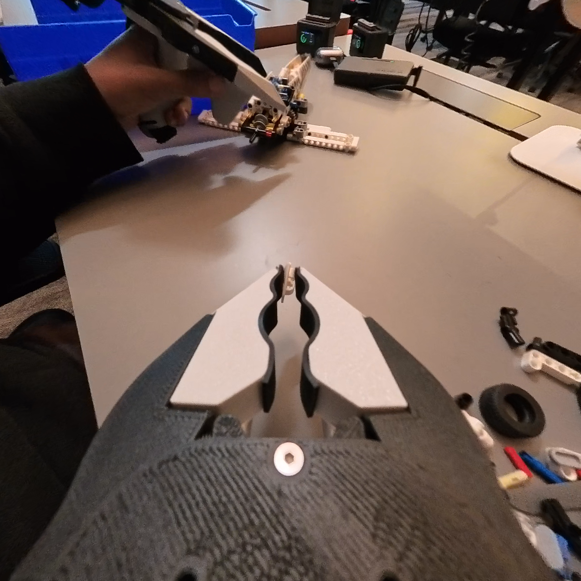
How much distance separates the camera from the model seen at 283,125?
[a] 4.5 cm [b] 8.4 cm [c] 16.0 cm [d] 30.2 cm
[d]
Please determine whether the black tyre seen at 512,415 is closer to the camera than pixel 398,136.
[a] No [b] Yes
[b]
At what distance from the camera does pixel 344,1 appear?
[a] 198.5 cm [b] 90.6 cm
[a]
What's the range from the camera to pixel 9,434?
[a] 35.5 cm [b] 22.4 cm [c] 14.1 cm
[c]
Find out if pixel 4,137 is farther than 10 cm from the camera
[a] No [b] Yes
[b]
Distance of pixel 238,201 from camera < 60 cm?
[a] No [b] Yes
[b]
